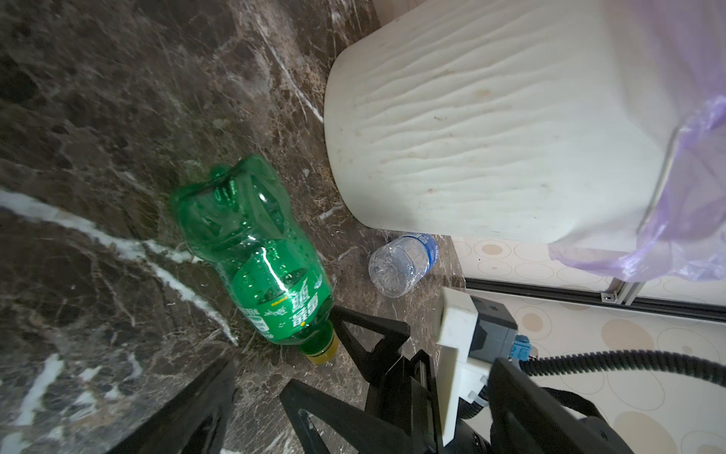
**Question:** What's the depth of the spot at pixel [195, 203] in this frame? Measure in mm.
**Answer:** roughly 126 mm

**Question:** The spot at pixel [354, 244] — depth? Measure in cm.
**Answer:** roughly 31.5 cm

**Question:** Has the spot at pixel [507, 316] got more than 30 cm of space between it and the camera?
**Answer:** no

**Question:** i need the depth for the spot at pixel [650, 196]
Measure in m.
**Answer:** roughly 0.149 m

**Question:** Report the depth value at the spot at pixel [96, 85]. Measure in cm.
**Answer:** roughly 12.4 cm

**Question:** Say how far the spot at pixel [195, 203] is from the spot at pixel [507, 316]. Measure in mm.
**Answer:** roughly 187 mm

